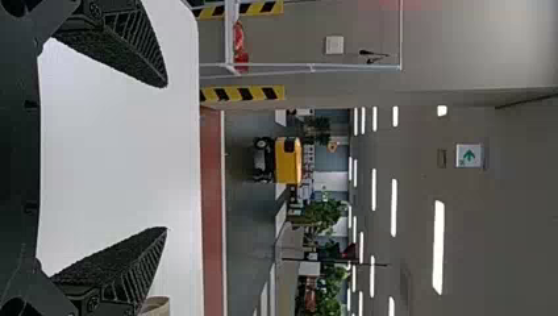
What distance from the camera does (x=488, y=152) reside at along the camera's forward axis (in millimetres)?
2753

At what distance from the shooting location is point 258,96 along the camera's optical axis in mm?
2169

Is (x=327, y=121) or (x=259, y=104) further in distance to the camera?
(x=327, y=121)

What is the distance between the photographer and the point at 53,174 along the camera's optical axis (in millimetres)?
284

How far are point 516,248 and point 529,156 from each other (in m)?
0.79

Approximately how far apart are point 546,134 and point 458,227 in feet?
5.36

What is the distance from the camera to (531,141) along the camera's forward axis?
2.22 m

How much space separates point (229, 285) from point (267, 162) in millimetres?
2057

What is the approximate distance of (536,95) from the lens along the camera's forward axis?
205.8 centimetres

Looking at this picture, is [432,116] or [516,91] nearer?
[516,91]

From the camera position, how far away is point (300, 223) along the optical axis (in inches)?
343.51

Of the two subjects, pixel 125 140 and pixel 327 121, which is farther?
pixel 327 121

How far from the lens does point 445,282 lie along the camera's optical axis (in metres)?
3.66

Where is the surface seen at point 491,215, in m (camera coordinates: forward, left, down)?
(2.725, -2.051, 0.565)

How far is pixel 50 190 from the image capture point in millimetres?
281

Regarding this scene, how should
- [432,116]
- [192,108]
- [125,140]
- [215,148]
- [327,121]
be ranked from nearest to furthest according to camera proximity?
[125,140], [192,108], [215,148], [432,116], [327,121]

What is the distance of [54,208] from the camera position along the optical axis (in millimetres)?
285

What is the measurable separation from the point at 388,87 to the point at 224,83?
120.8 centimetres

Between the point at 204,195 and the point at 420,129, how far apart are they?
3.72 m

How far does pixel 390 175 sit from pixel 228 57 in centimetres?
575.1

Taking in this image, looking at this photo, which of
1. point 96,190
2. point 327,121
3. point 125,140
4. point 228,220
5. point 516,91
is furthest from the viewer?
point 327,121

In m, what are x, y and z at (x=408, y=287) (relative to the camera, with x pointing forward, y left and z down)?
(5.132, -2.350, 2.376)

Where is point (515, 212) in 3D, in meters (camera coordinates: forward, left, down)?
(2.401, -2.010, 0.476)
